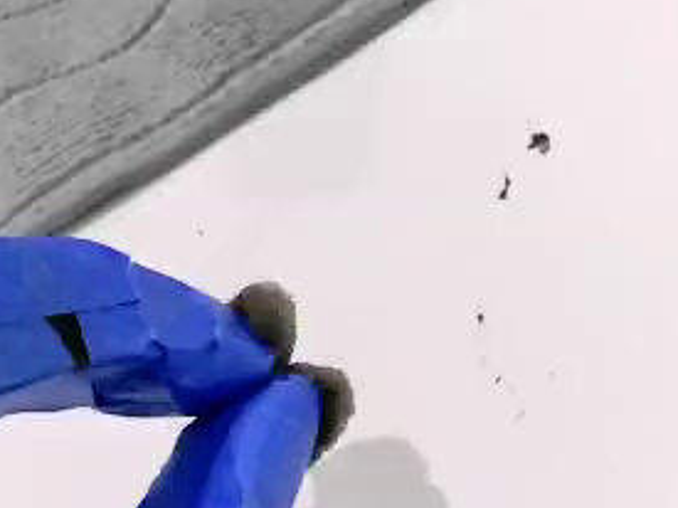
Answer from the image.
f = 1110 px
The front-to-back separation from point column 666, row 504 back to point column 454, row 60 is 2.8 centimetres.
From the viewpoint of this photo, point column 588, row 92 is 14.5 centimetres away.
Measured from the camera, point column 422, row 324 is 15.2 centimetres away.
